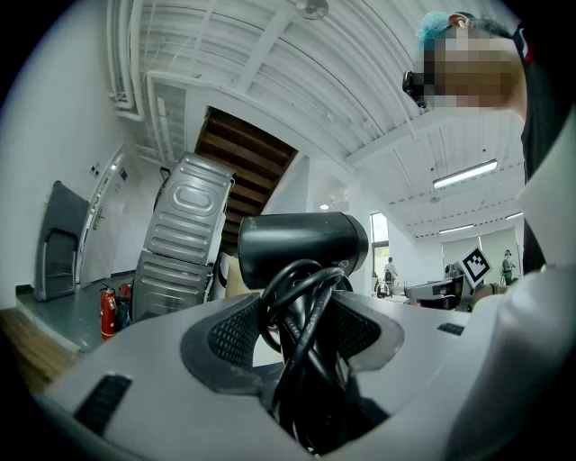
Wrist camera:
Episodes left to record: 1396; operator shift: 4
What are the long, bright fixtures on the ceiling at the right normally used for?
Lighting the room

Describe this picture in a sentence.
A fisheye view from a gripper shows a black cylindrical object and tangled black cables up close, with a large white room behind and a person leaning in at the upper right.

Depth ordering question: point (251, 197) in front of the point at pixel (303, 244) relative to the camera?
no

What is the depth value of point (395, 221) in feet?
10.6

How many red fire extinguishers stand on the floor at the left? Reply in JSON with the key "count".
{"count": 1}

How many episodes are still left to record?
1396 episodes

